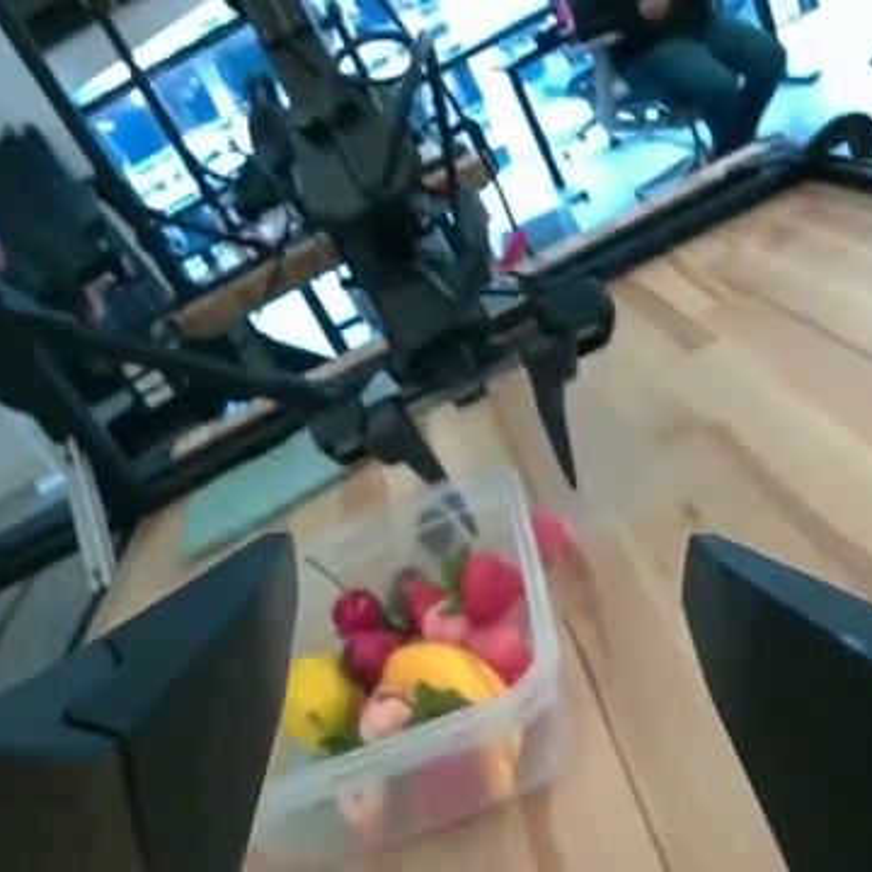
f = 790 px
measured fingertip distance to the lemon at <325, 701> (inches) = 11
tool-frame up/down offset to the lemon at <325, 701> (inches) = down by 7
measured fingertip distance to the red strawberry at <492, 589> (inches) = 11
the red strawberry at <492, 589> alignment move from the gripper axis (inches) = right by 1, then down by 6
